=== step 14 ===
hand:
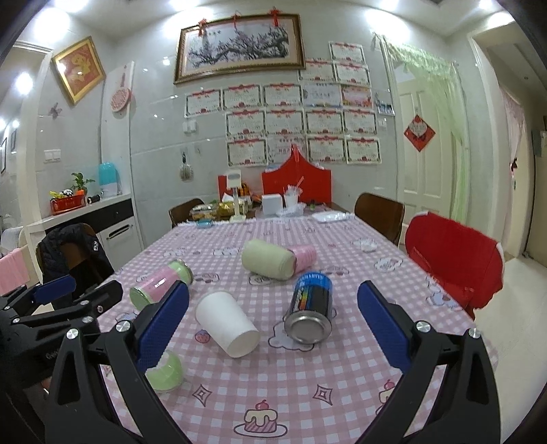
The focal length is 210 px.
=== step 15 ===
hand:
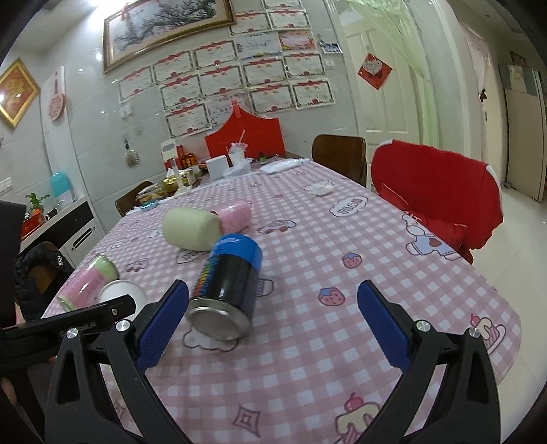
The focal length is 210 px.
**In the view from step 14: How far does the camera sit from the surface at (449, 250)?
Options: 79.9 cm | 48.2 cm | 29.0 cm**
48.2 cm

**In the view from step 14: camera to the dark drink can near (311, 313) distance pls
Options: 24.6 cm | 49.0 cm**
24.6 cm

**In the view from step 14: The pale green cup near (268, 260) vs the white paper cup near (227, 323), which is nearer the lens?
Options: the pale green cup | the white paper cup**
the white paper cup

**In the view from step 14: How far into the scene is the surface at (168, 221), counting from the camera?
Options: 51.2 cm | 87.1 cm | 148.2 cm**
148.2 cm

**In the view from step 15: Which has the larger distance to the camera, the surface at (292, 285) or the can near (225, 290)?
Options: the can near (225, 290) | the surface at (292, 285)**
the surface at (292, 285)

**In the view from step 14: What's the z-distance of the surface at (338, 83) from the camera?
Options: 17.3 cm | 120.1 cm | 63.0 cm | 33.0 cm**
120.1 cm

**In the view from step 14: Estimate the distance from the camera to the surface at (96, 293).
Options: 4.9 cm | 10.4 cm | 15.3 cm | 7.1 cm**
10.4 cm

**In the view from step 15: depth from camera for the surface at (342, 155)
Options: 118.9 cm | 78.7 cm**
78.7 cm

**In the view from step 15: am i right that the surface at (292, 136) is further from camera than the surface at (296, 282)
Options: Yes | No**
Yes

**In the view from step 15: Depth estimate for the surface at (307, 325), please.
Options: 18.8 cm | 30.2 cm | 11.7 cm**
18.8 cm

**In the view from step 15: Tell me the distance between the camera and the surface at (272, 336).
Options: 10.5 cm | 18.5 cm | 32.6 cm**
18.5 cm

